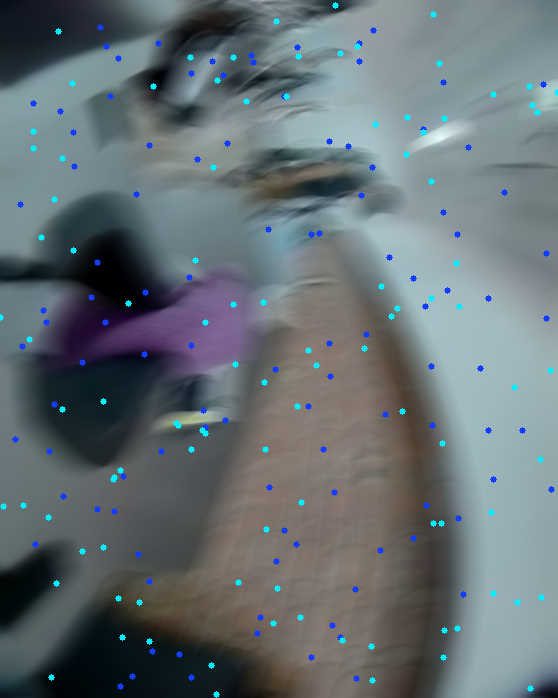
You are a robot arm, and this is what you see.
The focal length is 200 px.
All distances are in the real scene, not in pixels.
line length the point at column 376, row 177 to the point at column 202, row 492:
487 cm.
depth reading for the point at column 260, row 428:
77 cm.
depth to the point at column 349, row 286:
163 cm.
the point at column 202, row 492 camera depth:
46 cm.
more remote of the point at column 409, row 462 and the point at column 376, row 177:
The point at column 376, row 177.
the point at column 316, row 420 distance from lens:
76 cm.
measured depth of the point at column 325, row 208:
257 cm.
